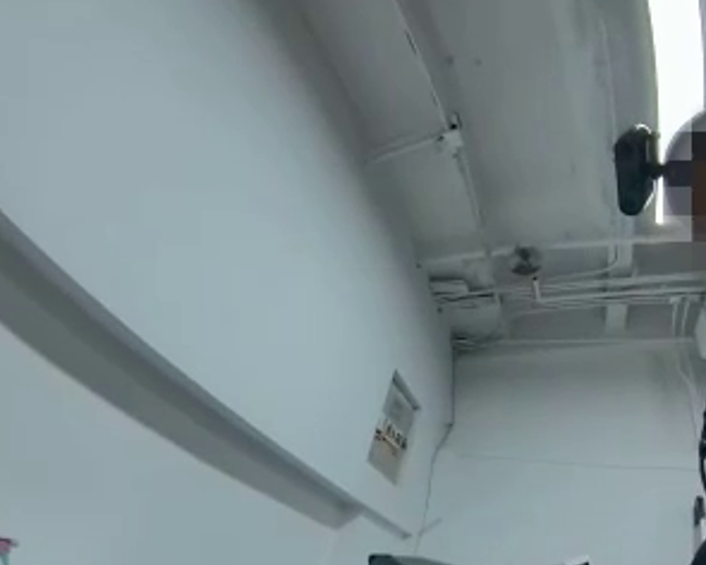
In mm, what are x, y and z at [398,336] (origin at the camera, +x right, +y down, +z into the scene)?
(272, 315, 2135)

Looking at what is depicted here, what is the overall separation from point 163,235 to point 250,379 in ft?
1.704

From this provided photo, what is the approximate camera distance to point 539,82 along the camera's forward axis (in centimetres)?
180.3

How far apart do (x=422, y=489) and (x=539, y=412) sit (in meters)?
1.036

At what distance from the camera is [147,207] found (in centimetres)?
95.1

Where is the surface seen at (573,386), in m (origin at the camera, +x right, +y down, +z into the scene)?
(1.650, 0.705, 2.362)

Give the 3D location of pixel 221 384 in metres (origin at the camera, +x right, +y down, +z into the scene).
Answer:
(-0.408, 0.299, 1.044)

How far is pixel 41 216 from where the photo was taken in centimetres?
70.6

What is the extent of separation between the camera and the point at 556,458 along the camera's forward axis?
2002 millimetres

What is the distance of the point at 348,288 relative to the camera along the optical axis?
1.747 meters

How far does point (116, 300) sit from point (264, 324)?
20.53 inches

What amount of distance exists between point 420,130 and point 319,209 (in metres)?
0.811

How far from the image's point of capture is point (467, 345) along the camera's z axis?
3.029m

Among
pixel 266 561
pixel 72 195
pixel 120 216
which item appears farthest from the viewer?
pixel 266 561

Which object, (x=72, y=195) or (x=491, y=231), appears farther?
(x=491, y=231)

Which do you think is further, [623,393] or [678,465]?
[623,393]

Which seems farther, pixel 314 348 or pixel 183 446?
pixel 314 348

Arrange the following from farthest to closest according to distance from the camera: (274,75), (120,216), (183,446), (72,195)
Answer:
1. (274,75)
2. (183,446)
3. (120,216)
4. (72,195)

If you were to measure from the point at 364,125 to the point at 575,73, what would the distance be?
116.2 centimetres

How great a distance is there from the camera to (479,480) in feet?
6.941

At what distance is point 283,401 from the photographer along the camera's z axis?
1.253m

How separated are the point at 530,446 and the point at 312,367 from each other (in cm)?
174.6

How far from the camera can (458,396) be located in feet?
9.029
